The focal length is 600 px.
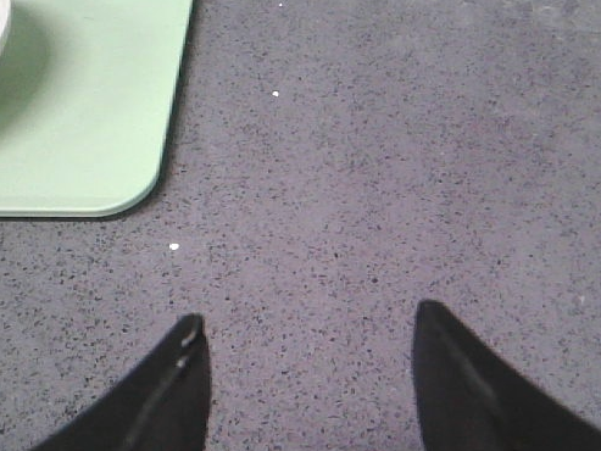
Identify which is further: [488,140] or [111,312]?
[488,140]

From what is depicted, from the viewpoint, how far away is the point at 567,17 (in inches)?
19.13

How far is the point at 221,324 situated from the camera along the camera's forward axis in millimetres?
323

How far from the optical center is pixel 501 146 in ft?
1.315

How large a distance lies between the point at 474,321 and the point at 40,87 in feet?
1.091

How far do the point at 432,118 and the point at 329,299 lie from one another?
0.528ft

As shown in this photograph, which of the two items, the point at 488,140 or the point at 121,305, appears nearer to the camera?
the point at 121,305

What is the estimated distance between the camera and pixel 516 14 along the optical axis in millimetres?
489

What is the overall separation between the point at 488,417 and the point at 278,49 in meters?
0.416

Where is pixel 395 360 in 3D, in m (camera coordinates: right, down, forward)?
(0.049, 0.069, 0.312)

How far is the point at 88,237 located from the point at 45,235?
25 mm

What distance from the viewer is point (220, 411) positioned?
29.6 centimetres

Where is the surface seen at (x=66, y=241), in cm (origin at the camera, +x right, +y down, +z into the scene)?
(-13.6, 0.9, 35.2)

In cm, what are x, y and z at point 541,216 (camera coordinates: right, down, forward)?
(14.7, -0.6, 36.7)

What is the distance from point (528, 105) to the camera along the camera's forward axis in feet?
1.395

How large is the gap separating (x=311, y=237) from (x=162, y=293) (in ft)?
0.296

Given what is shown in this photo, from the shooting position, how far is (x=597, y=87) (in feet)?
1.434

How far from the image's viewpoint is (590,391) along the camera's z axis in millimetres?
304

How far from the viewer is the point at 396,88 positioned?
1.423 ft

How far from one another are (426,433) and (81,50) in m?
0.427

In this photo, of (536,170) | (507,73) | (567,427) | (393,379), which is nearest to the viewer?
(567,427)

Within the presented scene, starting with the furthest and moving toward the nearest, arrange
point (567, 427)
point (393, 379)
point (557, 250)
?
point (557, 250) > point (393, 379) > point (567, 427)

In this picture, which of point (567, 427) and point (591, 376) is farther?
point (591, 376)
